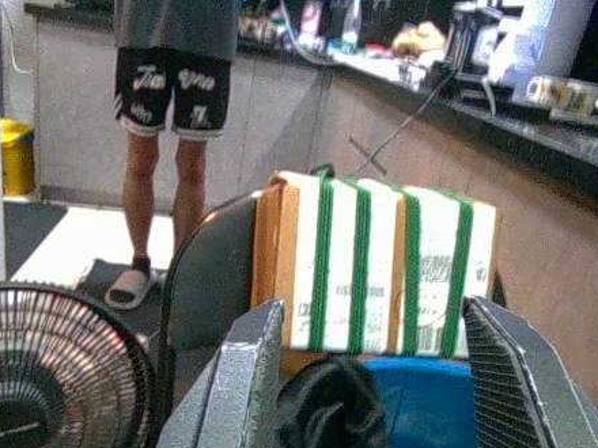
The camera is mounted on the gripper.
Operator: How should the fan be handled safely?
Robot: Ensure that it is switched off before moving it, and keep the gripper clear of its blades.
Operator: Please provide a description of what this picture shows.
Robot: The picture shows a cluttered indoor space with a person in patterned shorts standing near a long counter, a fan, a chair, and, between the jaws of a gripper, a pale package bound with green straps.
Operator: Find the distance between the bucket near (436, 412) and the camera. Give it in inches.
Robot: Around 18.3 inches.
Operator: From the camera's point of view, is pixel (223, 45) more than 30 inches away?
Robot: Yes.
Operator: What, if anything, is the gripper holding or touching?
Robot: Apparently a package with green straps.
